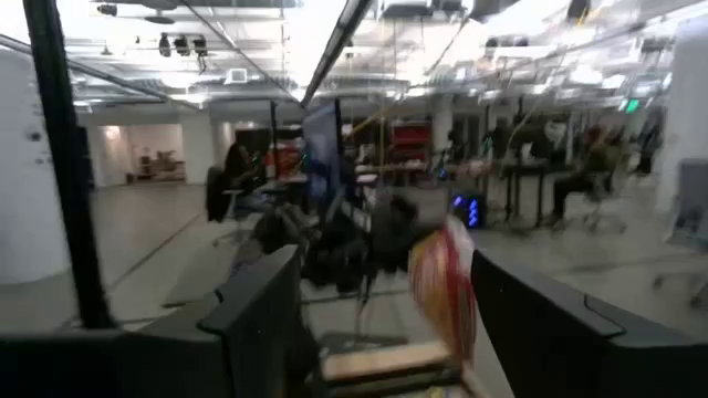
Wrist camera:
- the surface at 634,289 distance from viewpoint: 306 cm
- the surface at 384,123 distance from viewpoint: 564 cm
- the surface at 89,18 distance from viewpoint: 392 cm
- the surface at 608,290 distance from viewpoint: 306 cm
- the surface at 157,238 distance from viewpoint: 501 cm
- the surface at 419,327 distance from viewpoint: 262 cm
